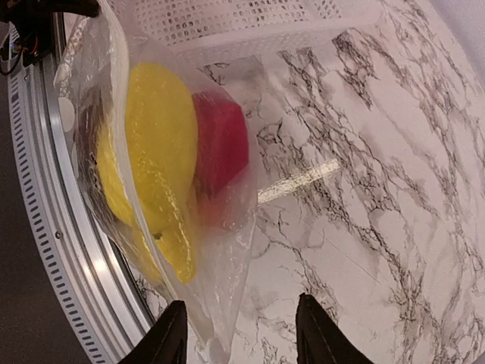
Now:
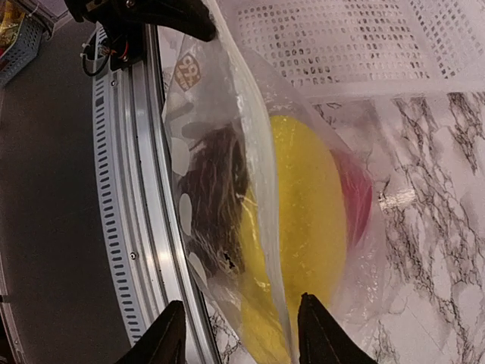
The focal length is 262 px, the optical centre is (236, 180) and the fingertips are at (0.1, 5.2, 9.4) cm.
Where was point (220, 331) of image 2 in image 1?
[148, 293]
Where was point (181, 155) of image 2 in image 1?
[67, 111]
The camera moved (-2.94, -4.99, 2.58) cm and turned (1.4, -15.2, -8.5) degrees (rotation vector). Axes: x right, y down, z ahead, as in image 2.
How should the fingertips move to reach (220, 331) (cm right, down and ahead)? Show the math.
Match in image 1: (148, 293)
Lens distortion: too large to triangulate
Estimated depth ≈ 29.0 cm
Right of the camera ≈ -2.0 cm
Down from the camera ≈ 18.8 cm
Offset = (right, down, depth) − fingertips = (-2.0, 18.8, 29.0) − (0.1, 5.2, 9.4) = (-2.1, 13.6, 19.6) cm
Between the fingers? no
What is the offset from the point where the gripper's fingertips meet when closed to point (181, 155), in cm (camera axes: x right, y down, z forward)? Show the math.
Match in image 1: (67, 111)
Lens distortion: too large to triangulate
Estimated depth ≈ 17.5 cm
Right of the camera = (x − centre x) × depth ÷ focal length = (181 − 236) × 17.5 ÷ 262 = -3.7 cm
Down from the camera = (y − centre y) × depth ÷ focal length = (155 − 180) × 17.5 ÷ 262 = -1.7 cm
Offset = (right, down, depth) − fingertips = (-3.7, -1.7, 17.5) − (0.1, 5.2, 9.4) = (-3.8, -6.9, 8.1) cm
Between the fingers? no
